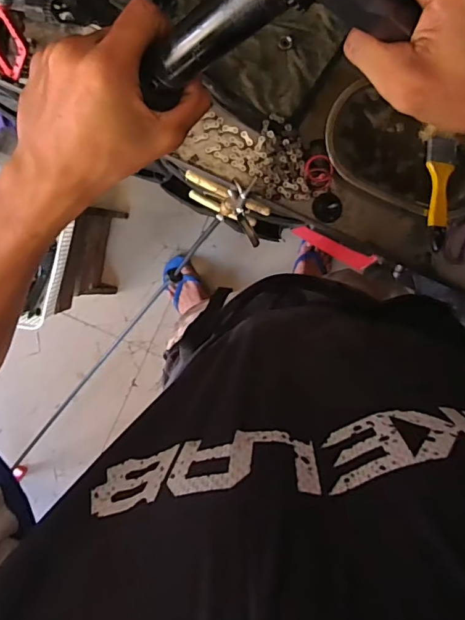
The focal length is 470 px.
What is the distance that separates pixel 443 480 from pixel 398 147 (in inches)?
18.38

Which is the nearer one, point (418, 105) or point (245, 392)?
point (418, 105)

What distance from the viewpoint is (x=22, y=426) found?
1.576 m

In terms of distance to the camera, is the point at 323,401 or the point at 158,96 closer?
the point at 158,96

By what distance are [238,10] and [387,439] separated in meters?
0.231

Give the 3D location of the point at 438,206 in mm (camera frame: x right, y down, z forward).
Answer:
(258, -132, 572)

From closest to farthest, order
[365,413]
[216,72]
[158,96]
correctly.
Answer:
1. [158,96]
2. [365,413]
3. [216,72]

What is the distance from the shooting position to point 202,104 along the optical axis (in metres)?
0.279

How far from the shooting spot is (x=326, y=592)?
0.684 feet

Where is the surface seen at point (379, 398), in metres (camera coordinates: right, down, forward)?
(0.089, 0.049, 0.303)

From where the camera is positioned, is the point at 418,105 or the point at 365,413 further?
the point at 365,413

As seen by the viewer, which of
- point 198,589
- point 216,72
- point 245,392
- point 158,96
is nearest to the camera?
point 198,589

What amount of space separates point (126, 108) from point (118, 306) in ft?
4.164

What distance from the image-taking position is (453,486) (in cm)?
23.3

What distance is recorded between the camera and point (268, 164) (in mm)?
576

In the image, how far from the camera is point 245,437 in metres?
0.291

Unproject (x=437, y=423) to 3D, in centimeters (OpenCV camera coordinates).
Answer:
(11.0, 5.7, 27.0)

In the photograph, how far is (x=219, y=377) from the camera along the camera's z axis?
1.243ft

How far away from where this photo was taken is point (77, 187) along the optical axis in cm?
28.0

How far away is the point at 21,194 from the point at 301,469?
0.741 feet

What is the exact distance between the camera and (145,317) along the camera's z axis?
57.53 inches

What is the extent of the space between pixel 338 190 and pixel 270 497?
445mm

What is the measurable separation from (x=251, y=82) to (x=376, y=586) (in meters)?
0.538
